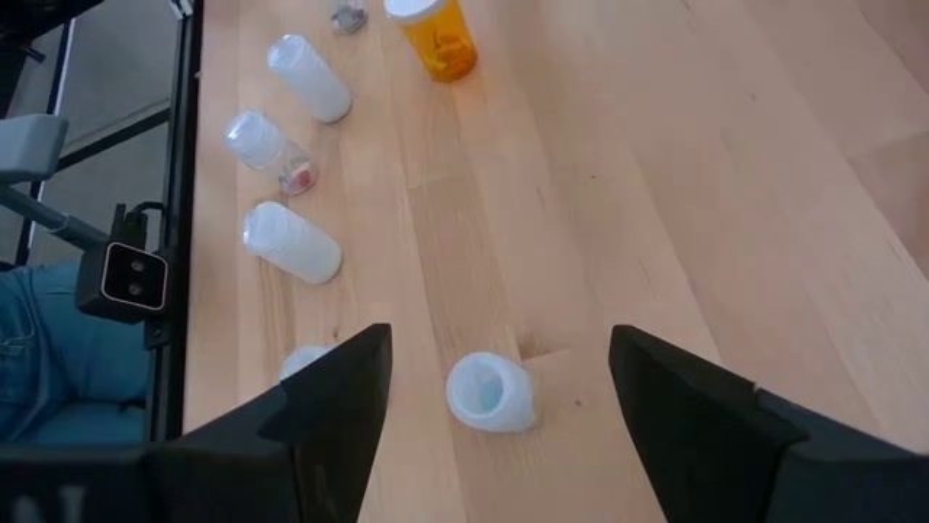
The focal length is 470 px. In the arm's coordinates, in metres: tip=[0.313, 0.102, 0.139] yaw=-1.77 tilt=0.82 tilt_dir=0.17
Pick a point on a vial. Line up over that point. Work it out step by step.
Vial: pixel (259, 144)
Going straight down, the gripper lands at: (589, 404)
Gap right in the picture ≈ -0.186 m
Gap up in the picture ≈ 0.161 m
Picture right, in the arm's axes = (cos(yaw), sin(yaw)) = (cos(-1.77), sin(-1.77)) = (-0.198, -0.980)
Picture up, in the arm's axes = (-sin(yaw), cos(yaw)) = (0.980, -0.198)
Move = gap right × picture right + gap up × picture up = -0.186 × (-0.198, -0.980) + 0.161 × (0.980, -0.198) = (0.195, 0.150) m
Target = tip + move = (0.313, 0.102) + (0.195, 0.150) = (0.508, 0.252) m
Length of the move = √(0.195² + 0.150²) = 0.246 m
Already lined up (within 0.02 m)? 0.246 ≥ 0.02, so no
